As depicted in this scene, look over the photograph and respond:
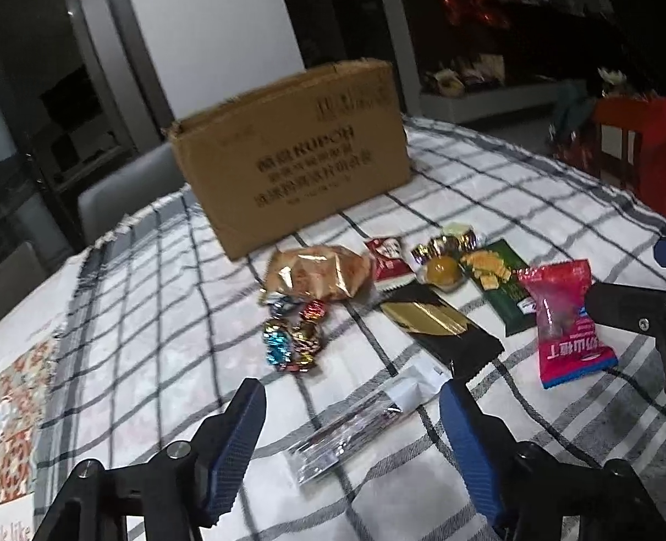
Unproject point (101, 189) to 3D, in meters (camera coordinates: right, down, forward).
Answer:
(-0.560, -0.206, 0.664)

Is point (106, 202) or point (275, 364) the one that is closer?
point (275, 364)

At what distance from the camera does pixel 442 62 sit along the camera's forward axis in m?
2.215

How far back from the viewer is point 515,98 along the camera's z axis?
2.181 metres

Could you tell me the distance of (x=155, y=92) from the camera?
1.125 m

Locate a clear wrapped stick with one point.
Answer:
(361,427)

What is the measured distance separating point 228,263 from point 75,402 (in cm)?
23.8

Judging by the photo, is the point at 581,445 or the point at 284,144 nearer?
the point at 581,445

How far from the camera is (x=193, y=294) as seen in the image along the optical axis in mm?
340

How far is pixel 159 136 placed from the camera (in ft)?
4.222

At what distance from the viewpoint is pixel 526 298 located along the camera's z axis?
205mm

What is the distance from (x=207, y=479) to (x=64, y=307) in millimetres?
586

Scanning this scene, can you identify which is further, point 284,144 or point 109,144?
point 109,144

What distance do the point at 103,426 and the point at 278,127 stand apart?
1.059 feet

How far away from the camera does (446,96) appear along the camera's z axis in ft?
6.724

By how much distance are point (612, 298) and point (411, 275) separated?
0.552 ft

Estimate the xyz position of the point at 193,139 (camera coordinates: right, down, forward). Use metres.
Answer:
(-0.128, -0.122, 0.276)

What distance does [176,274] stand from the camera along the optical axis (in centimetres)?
38.9

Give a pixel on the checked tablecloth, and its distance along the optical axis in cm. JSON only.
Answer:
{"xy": [548, 210], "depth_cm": 29.1}
